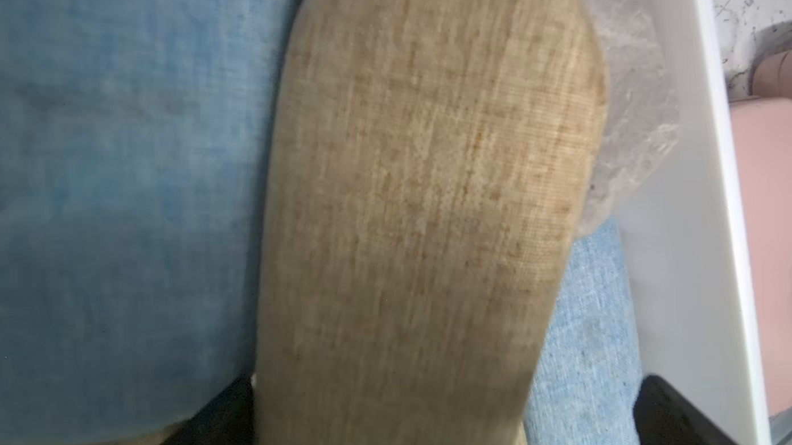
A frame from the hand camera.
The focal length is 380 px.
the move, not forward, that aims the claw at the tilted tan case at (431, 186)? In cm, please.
Translate 0.1 centimeters left and 5.4 centimeters up.
